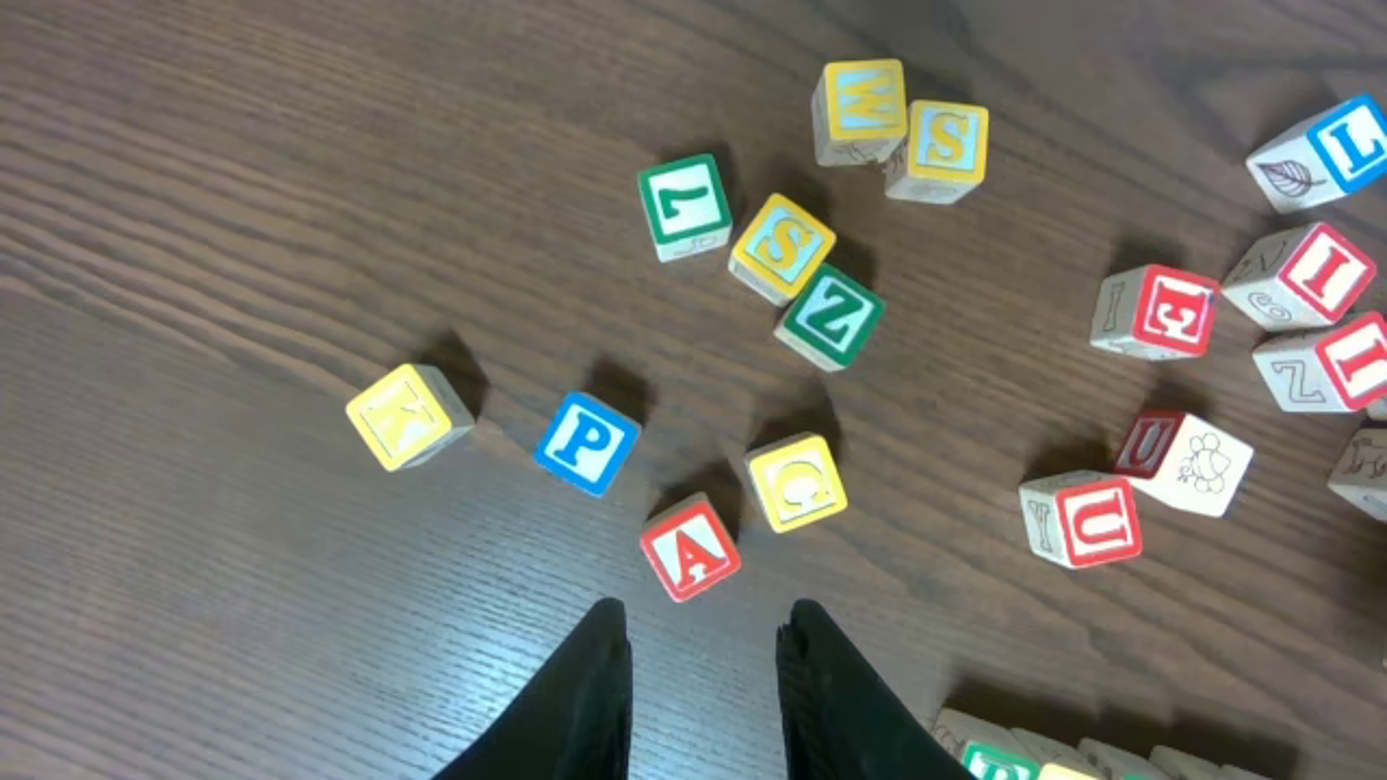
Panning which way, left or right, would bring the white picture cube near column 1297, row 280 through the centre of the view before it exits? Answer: right
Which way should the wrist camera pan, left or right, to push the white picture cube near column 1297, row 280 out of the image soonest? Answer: left
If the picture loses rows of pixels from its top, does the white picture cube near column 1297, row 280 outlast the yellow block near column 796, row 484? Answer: no
